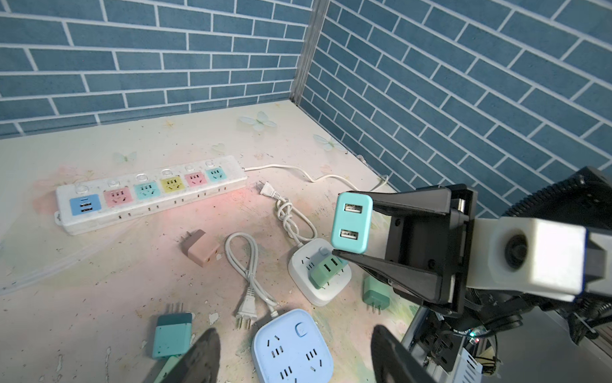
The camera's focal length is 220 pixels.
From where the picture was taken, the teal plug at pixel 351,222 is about 17 centimeters away.
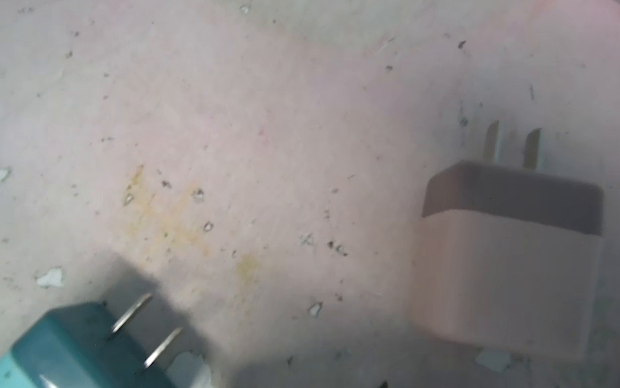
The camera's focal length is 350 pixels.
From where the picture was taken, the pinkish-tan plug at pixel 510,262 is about 9 centimeters away.
